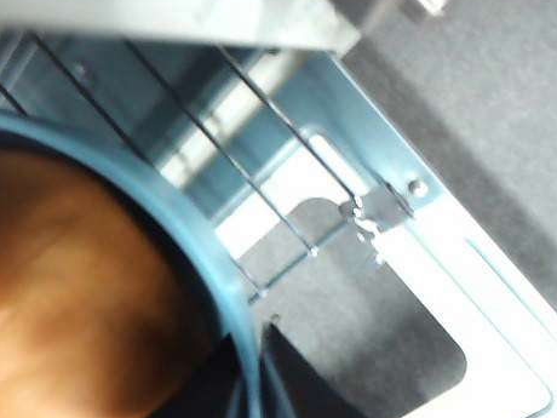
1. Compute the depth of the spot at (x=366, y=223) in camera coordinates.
It's 0.199 m away.
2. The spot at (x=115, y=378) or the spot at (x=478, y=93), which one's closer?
The spot at (x=115, y=378), by the look of it.
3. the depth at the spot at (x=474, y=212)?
Its depth is about 0.230 m.
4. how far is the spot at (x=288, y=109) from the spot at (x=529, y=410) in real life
Roughly 0.138 m in a straight line.
